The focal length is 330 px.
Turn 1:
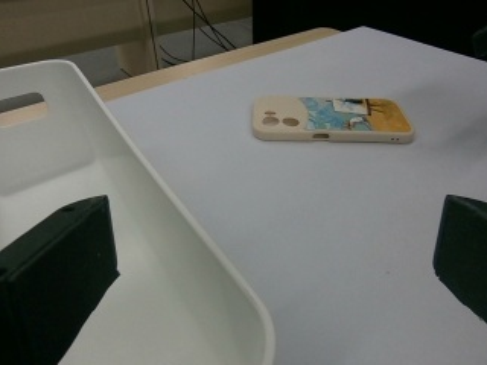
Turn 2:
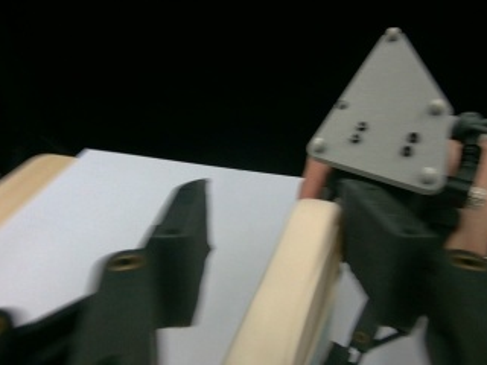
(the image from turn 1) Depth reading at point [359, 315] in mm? 199 mm
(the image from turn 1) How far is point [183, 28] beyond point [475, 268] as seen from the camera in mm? 1623 mm
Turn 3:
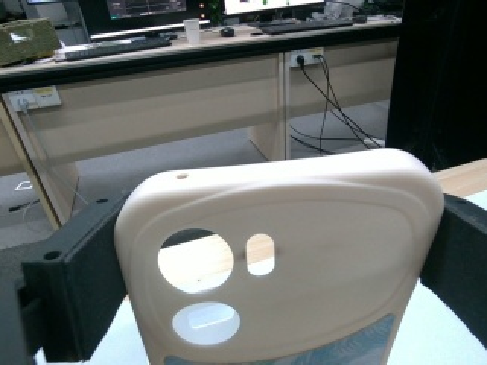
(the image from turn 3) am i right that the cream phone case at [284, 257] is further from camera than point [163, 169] no
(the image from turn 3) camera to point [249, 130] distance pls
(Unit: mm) 2334 mm
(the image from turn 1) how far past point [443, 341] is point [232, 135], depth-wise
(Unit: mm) 164 mm
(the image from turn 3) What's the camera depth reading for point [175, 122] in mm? 1616 mm
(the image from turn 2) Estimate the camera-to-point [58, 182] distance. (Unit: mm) 452 mm
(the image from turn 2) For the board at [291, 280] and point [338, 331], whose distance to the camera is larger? point [338, 331]
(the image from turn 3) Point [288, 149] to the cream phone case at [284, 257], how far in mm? 1780 mm
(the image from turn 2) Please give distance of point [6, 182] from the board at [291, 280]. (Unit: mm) 535 mm
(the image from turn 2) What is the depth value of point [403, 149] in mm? 132 mm
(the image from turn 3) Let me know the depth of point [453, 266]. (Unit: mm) 81 mm
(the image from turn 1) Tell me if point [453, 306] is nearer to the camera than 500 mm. yes
